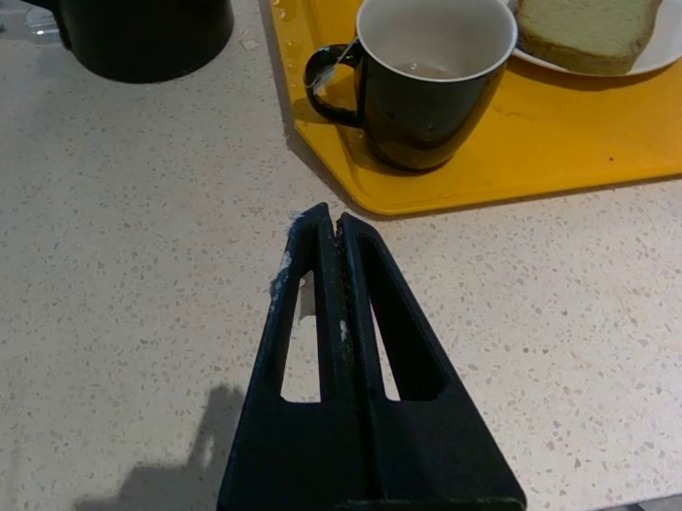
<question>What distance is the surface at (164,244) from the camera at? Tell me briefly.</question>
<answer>The surface at (164,244) sits about 35.7 cm away.</answer>
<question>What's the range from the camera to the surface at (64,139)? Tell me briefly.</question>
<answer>Roughly 39.2 cm.</answer>
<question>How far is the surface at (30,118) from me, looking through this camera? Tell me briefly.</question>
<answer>I'd estimate 39.9 cm.</answer>
